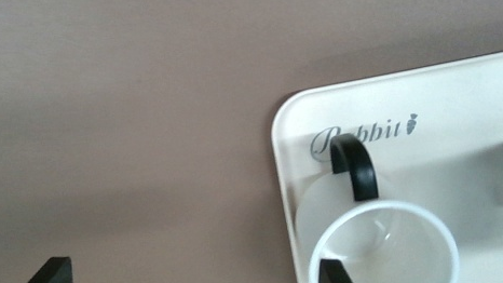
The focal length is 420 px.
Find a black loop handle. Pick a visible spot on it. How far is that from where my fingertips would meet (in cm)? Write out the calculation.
Where the fingertips would meet: at (195, 281), depth ≈ 16.4 cm
Black loop handle: at (349, 151), depth ≈ 27.5 cm
Forward = object depth - fingertip depth = 27.5 - 16.4 = 11.1 cm
Right of the fingertips ≈ 9.4 cm
Down from the fingertips ≈ -4.4 cm
Straight-line distance = √(forward² + right² + down²) = √(11.1² + 9.4² + (-4.4)²) = 15.2 cm
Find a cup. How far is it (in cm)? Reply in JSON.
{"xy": [396, 251], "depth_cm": 34.2}
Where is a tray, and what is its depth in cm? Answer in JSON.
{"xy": [437, 126], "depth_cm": 33.1}
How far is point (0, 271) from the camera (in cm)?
36.7
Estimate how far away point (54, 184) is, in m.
0.349
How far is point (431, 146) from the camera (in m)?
0.335
